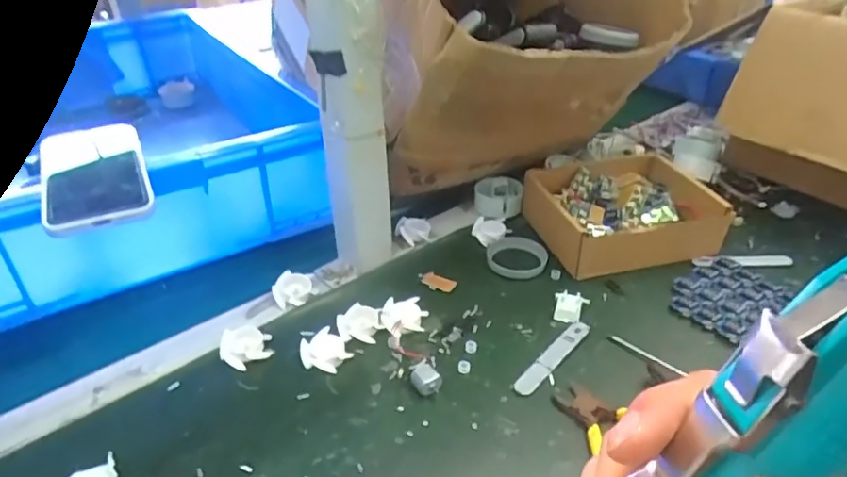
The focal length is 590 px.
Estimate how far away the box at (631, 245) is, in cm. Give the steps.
Edges: (535, 232), (731, 204)
Actual size ≈ 21.3 cm
Size in the image = √((731 − 535)² + (232 − 204)²) = 198 px
Distance from the camera = focal length × actual size / size in the image = 590 × 21.3 / 198 = 63.5 cm
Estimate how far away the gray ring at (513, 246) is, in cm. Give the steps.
Edges: (486, 258), (548, 258)
Actual size ≈ 6.3 cm
Size in the image = 548 − 486 = 62 px
Distance from the camera = focal length × actual size / size in the image = 590 × 6.3 / 62 = 60.0 cm
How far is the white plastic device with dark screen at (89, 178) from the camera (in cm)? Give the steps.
Edges: (40, 192), (147, 169)
Actual size ≈ 8.7 cm
Size in the image = √((147 − 40)² + (192 − 169)²) = 109 px
Distance from the camera = focal length × actual size / size in the image = 590 × 8.7 / 109 = 47.1 cm
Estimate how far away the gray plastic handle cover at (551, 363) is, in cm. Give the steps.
Edges: (584, 323), (518, 393)
Actual size ≈ 7.9 cm
Size in the image = √((584 − 518)² + (393 − 323)²) = 96 px
Distance from the camera = focal length × actual size / size in the image = 590 × 7.9 / 96 = 48.6 cm
